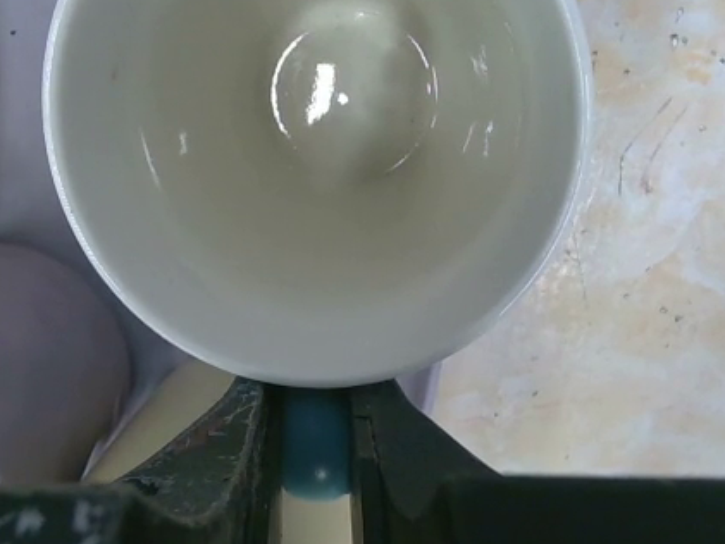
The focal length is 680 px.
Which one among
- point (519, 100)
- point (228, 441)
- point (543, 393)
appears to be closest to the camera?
point (228, 441)

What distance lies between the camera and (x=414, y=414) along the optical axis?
4.08 inches

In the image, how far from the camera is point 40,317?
17.8cm

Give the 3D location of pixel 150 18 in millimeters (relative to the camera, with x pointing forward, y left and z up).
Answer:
(109, 35, 42)

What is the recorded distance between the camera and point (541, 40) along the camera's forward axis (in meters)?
0.10

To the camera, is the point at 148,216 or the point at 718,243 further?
the point at 718,243

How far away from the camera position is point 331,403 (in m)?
0.12

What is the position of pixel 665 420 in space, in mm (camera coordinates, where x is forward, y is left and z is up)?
(223, -99, -49)

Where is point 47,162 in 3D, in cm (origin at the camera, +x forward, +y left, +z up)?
(20.5, 9.8, 3.4)

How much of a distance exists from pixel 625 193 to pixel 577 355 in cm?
5.3

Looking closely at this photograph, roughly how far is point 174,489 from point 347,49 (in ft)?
0.39

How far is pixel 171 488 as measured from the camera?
2.93 inches

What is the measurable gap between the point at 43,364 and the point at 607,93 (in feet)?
0.56

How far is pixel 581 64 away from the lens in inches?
3.78

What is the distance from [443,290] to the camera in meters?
0.12

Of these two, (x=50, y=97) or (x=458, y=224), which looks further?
(x=458, y=224)

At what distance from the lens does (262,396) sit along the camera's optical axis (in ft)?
0.36

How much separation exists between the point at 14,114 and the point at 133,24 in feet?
0.39

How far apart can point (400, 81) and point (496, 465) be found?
0.14m

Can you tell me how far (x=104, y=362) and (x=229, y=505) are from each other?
0.15m

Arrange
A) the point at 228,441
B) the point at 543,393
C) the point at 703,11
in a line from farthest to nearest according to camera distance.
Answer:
the point at 543,393
the point at 703,11
the point at 228,441

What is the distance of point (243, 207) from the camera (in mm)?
137
